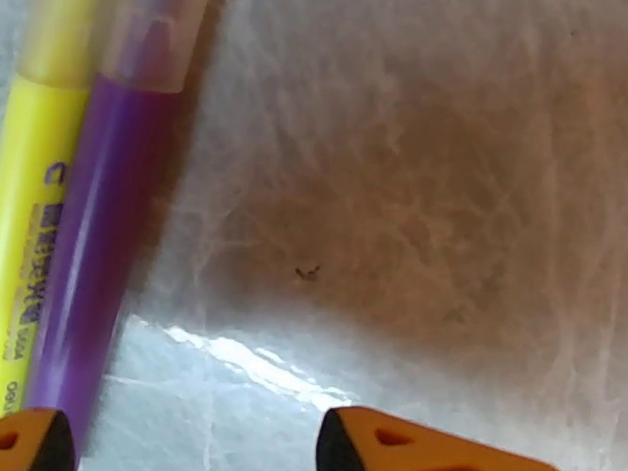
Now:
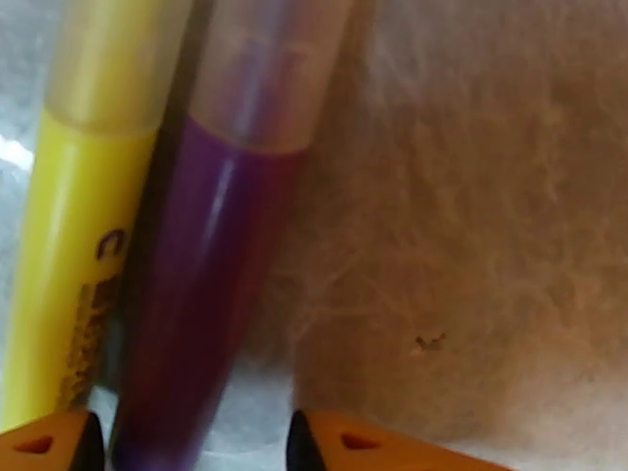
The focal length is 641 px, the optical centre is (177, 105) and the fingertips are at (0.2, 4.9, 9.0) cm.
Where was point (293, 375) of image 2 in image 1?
[201, 302]
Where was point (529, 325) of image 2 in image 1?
[391, 262]
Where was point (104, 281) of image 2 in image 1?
[51, 205]
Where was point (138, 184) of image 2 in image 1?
[75, 126]
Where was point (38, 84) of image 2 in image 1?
[13, 65]
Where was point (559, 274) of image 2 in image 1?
[411, 216]
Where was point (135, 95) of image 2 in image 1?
[76, 61]
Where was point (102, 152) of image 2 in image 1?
[52, 100]
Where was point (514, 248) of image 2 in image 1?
[368, 191]
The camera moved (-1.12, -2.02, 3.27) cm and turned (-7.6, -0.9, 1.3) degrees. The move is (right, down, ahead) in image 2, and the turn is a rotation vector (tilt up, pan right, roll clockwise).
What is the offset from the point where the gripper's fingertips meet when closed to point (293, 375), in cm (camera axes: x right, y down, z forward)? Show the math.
In image 1: (201, 302)
Lens distortion: too large to triangulate
Estimated depth ≈ 9.2 cm
Right of the camera ≈ 1.8 cm
Down from the camera ≈ 4.2 cm
From the fingertips = (right, down, depth) − fingertips = (1.8, 4.2, 9.2) − (0.2, 4.9, 9.0) = (1.6, -0.7, 0.2) cm
If I closed now, would that point be between the fingertips? yes
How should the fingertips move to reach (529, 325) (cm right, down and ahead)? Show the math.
In image 1: (391, 262)
Lens distortion: too large to triangulate
Estimated depth ≈ 8.1 cm
Right of the camera ≈ 5.3 cm
Down from the camera ≈ 3.3 cm
From the fingertips = (right, down, depth) − fingertips = (5.3, 3.3, 8.1) − (0.2, 4.9, 9.0) = (5.1, -1.6, -0.9) cm
If I closed now, would that point be between the fingertips? no
